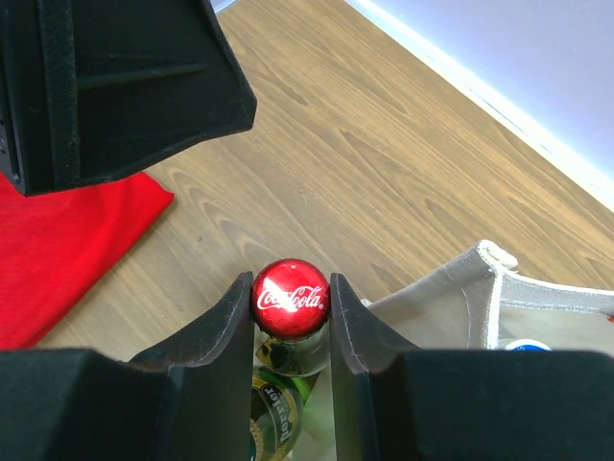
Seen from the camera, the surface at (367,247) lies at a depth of 15.1 in.
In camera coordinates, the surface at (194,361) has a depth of 2.8 in.
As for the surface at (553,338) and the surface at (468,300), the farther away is the surface at (553,338).
